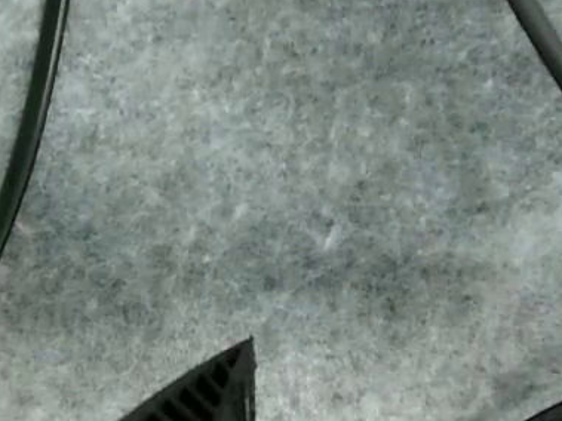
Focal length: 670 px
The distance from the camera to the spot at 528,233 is 5.8 inches.
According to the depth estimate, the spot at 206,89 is 6.0 inches from the camera.
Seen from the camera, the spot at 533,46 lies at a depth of 5.7 inches.
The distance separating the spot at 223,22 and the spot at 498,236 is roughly 3.0 inches.
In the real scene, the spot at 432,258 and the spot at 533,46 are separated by 2.0 inches, point to point.
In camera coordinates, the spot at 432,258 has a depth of 5.9 inches.
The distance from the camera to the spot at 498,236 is 5.8 inches.
